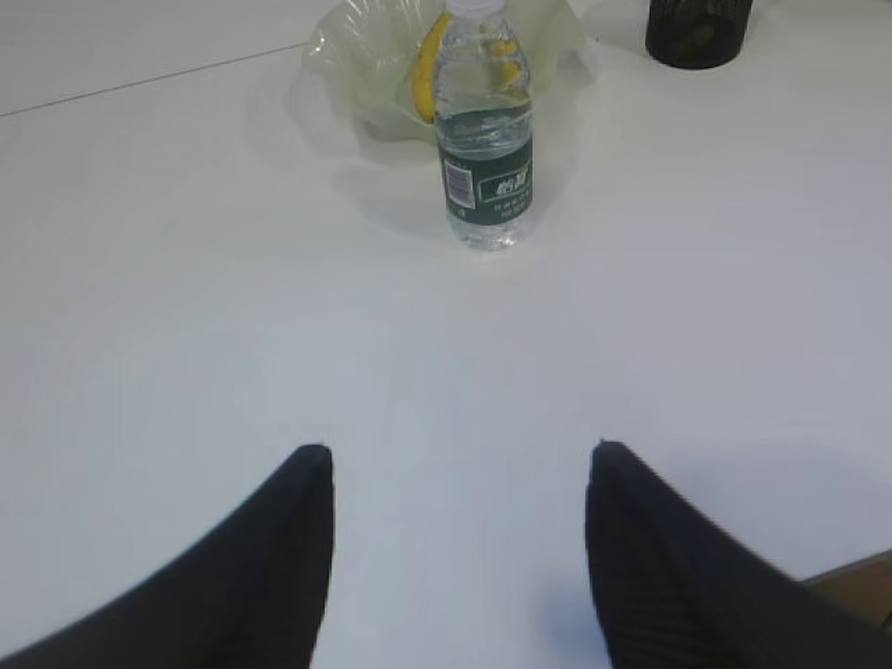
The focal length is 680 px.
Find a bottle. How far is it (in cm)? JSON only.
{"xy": [481, 80], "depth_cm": 37.7}
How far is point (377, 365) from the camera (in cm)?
41.6
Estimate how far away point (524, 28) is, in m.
0.588
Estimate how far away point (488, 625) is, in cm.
31.9
